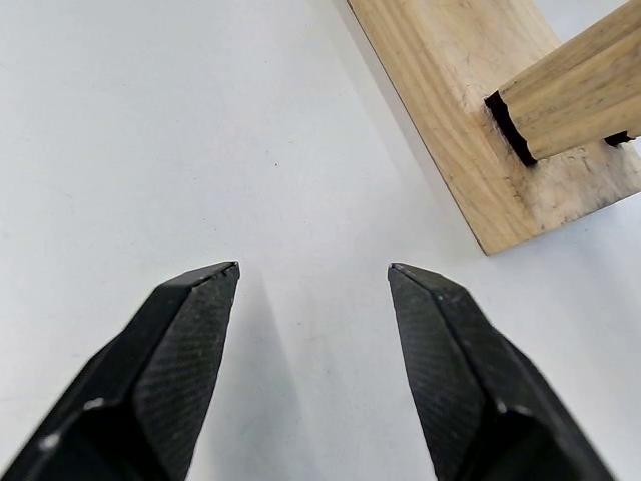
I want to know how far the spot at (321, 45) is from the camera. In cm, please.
17.0
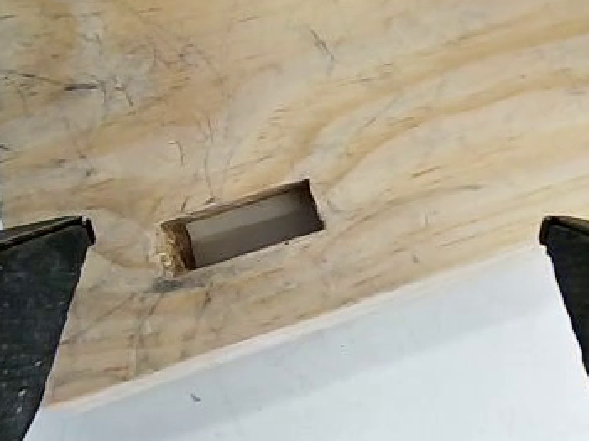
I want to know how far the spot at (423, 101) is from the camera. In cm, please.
12.5
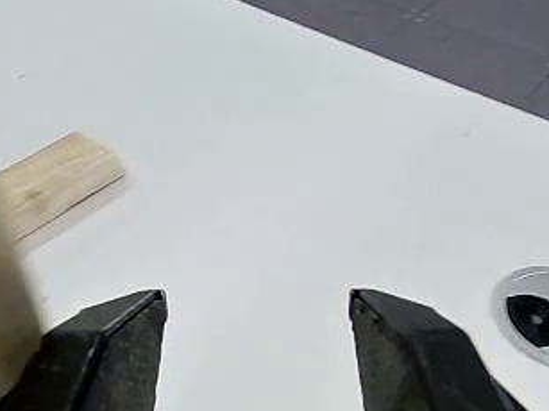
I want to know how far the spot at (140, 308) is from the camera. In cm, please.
8.7
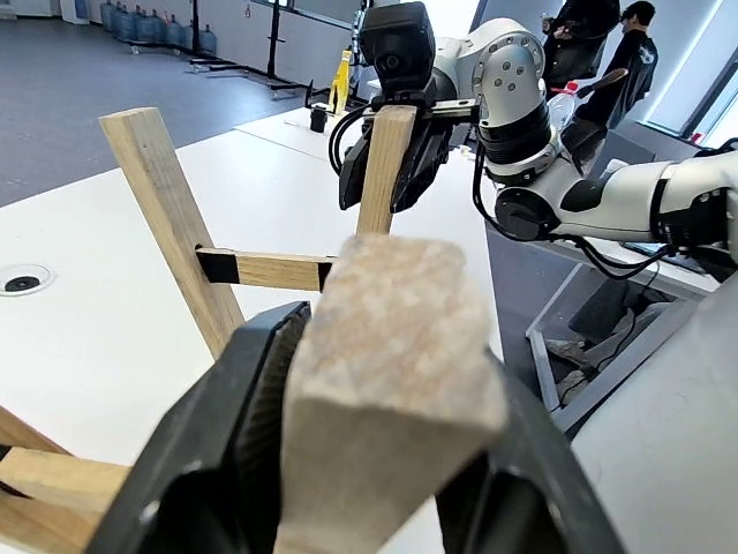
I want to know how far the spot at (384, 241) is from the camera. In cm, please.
7.7
